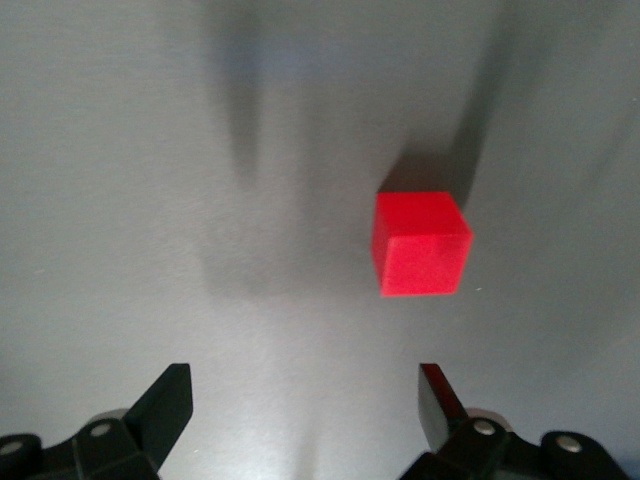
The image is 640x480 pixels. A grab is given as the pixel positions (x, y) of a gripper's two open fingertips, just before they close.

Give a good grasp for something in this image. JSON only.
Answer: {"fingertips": [[327, 242], [483, 243]]}

